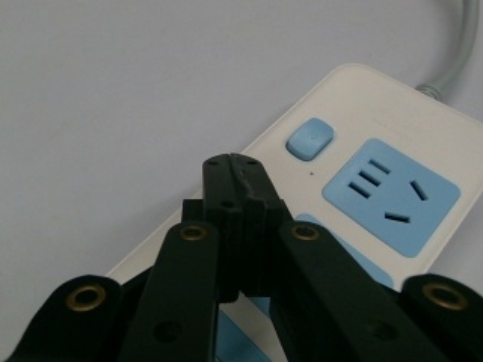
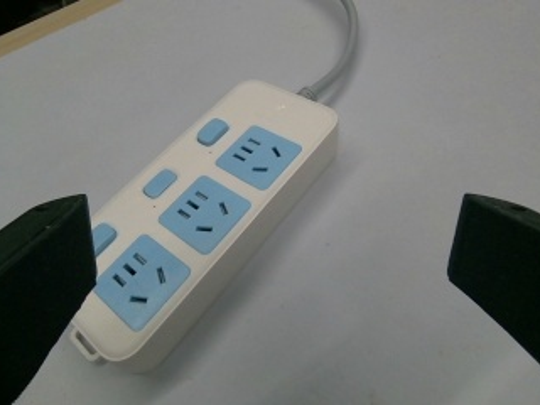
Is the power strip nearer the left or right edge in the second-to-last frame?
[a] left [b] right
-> [b]
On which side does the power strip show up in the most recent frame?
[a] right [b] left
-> [b]
